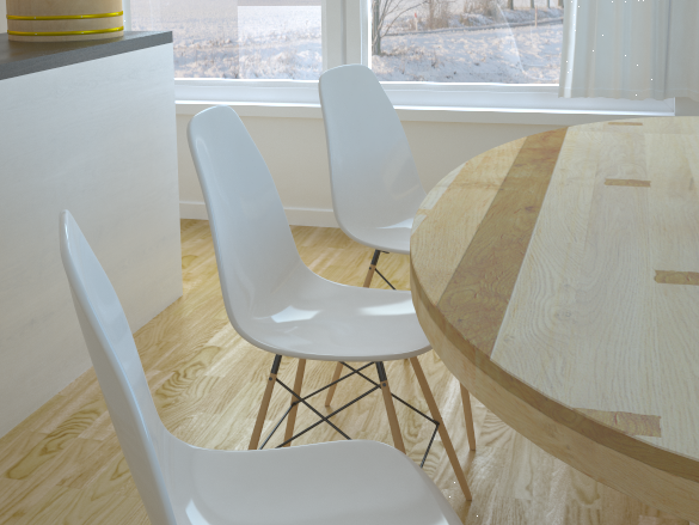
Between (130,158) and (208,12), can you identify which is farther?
(208,12)

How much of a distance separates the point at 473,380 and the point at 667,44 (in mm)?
3067

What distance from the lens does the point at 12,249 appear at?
2.72 m

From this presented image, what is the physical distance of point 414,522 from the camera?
1.48 meters

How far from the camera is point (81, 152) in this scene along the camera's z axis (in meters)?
3.02

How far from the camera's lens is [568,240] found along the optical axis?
1810 millimetres

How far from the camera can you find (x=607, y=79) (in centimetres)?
412

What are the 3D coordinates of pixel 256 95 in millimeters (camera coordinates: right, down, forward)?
(-418, -748, 4692)

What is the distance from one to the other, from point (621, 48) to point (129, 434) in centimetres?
329

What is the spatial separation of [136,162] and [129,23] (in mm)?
1505

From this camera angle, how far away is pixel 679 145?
103 inches

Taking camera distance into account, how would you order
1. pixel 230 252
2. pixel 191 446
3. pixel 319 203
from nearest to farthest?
1. pixel 191 446
2. pixel 230 252
3. pixel 319 203

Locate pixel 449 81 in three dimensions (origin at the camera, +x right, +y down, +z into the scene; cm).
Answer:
(43, -77, 449)

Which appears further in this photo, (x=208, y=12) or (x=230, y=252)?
(x=208, y=12)

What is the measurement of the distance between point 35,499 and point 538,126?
8.70 ft

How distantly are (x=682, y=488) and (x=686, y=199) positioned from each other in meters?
1.10

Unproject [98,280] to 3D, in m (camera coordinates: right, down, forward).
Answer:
(-0.34, 0.02, 1.43)

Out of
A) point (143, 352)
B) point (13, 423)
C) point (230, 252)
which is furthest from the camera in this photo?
point (143, 352)

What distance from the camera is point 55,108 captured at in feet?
9.37

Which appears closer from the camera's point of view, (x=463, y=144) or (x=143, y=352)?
(x=143, y=352)

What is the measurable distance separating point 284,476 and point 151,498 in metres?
0.40

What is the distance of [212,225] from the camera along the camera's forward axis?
2.02 meters

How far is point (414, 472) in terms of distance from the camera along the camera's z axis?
1584mm
